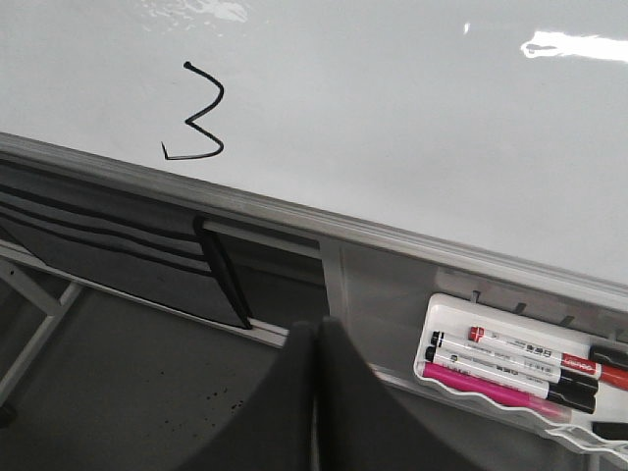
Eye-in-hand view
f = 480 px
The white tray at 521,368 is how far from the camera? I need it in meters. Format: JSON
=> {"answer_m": 0.429}
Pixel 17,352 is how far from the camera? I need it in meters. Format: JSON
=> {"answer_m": 1.191}
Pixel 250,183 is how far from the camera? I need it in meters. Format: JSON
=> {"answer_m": 0.375}
